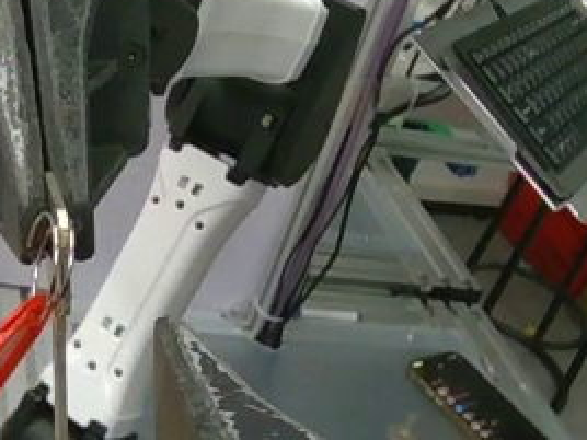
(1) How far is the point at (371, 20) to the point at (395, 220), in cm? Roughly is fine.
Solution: 51 centimeters
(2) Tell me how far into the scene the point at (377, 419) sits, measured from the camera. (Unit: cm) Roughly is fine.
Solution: 96 centimeters
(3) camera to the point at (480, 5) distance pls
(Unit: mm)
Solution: 875 millimeters
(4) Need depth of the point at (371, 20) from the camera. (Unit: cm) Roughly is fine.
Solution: 83 centimeters
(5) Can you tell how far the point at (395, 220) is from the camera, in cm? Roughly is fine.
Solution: 131 centimeters
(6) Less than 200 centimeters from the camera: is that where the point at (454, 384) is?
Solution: yes
